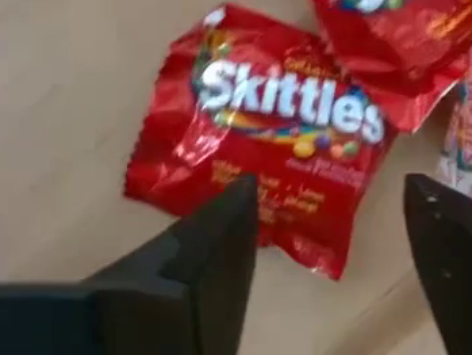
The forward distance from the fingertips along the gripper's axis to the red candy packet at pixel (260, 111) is 2.3 cm.
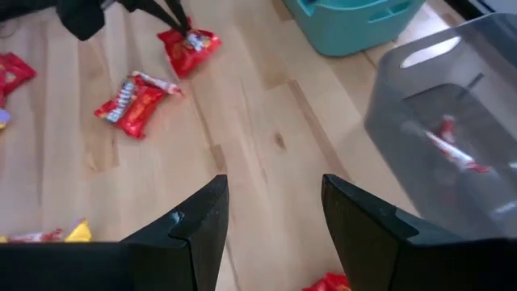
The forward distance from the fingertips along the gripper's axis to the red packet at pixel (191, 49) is 24.4 cm.
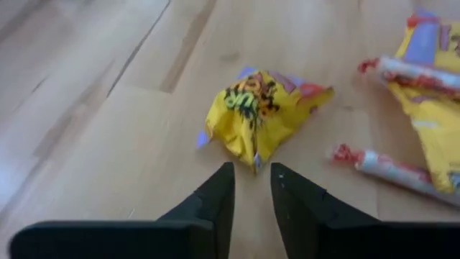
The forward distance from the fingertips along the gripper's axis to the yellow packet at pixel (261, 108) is 2.4 cm.
